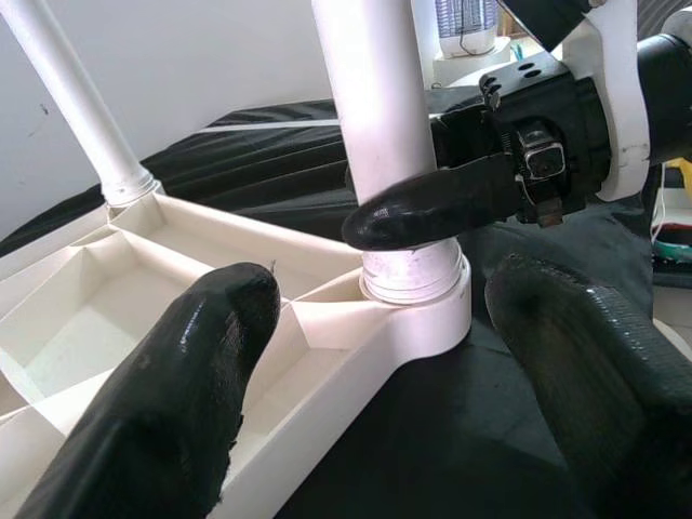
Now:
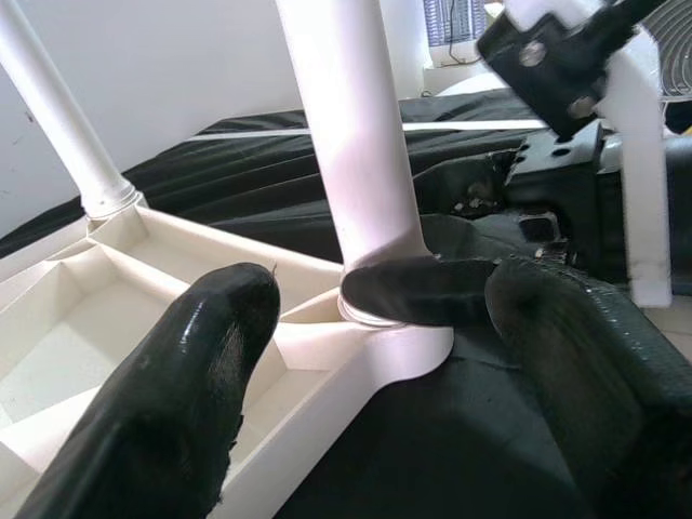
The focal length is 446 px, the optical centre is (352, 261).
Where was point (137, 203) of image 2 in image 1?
[156, 191]
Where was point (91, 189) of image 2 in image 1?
[111, 178]
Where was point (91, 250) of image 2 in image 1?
[113, 236]
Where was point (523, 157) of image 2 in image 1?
moved
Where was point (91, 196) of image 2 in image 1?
[111, 184]
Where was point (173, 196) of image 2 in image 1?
[189, 185]
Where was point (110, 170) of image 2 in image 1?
[130, 159]
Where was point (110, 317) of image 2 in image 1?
[133, 300]
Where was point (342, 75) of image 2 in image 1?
[362, 66]
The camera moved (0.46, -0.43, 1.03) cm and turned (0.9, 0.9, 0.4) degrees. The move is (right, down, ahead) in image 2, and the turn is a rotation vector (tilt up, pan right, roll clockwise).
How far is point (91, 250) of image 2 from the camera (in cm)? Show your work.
Same point in image 1: (113, 236)
Lens distortion: small
Corrected for the turn = (113, 236) rotated by (-0.9, -0.9, -0.4) degrees = (104, 245)
Shift in x = 104 - 91 = 13 px
Pixels from centre = 104 - 352 = -248 px
Depth = (focal length * move right - pixels from centre * move ahead) / shift = (446 * 0.46 - (-248) * 1.03) / 13 = (205.16 - (-255.44)) / 13 = 460.6 / 13 = 35.4 cm
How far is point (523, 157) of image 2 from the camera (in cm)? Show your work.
Same point in image 1: it moved, so can't triangulate
Estimated depth ≈ 16.8 cm
